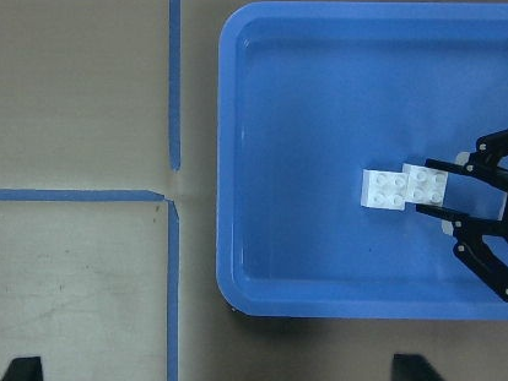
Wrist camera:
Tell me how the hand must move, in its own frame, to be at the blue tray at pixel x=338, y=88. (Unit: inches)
5.1 in to the right, 3.1 in up and 14.1 in forward, gripper frame.
